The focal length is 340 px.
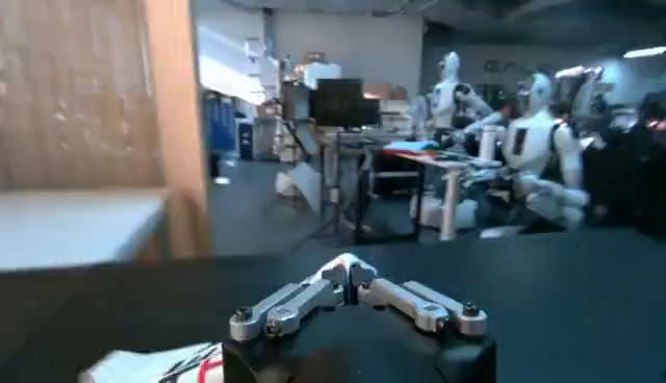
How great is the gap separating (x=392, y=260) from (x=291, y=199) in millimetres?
3421

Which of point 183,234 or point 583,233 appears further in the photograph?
point 183,234

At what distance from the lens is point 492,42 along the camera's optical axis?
5.843m

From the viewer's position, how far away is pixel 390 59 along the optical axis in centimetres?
599.8

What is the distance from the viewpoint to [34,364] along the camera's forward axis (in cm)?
38.2

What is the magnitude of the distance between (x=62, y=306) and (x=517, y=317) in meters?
0.636

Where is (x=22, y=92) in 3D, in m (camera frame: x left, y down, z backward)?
(1.055, -0.341, -1.170)

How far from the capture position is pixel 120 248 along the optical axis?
2.240ft

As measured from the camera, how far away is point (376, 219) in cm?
329.7

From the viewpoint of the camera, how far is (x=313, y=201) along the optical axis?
3617 millimetres

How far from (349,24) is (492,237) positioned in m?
5.884

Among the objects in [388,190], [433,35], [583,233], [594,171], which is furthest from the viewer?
[433,35]

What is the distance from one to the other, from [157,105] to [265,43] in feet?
16.796

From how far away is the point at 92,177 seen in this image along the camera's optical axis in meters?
1.293

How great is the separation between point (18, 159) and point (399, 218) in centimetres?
280.4

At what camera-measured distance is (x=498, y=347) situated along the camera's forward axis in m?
0.408

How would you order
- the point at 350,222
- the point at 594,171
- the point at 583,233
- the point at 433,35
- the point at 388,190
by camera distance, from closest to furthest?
1. the point at 583,233
2. the point at 594,171
3. the point at 350,222
4. the point at 388,190
5. the point at 433,35

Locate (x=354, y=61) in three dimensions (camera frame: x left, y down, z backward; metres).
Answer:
(-0.411, -2.255, -5.957)

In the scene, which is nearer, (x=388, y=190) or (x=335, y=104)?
(x=335, y=104)

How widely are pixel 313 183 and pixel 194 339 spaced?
10.686 ft

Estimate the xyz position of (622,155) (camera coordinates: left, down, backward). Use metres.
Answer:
(-1.849, -0.229, -2.157)

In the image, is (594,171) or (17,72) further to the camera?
(594,171)

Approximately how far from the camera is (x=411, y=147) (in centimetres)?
210.1
